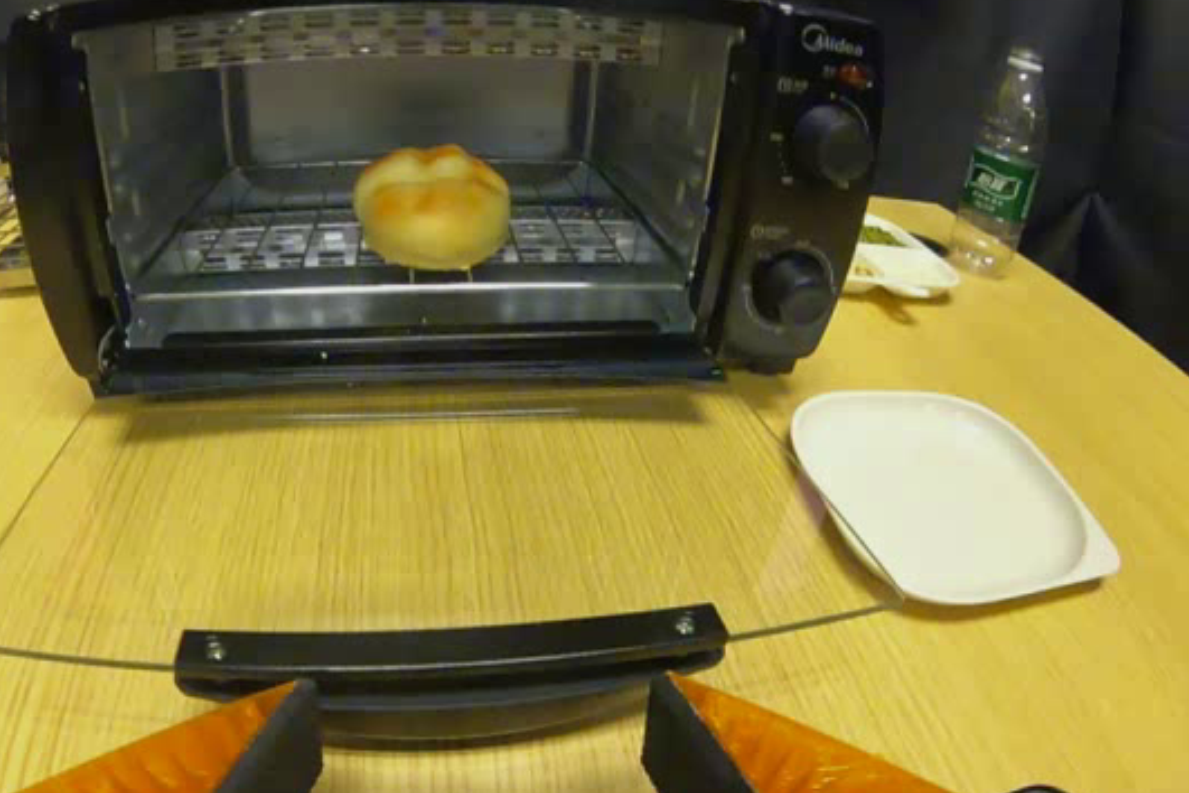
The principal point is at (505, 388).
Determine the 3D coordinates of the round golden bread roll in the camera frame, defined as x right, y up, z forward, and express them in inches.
(-1.0, 3.3, 10.8)
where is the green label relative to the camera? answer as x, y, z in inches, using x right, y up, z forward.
(14.2, 7.4, 15.7)
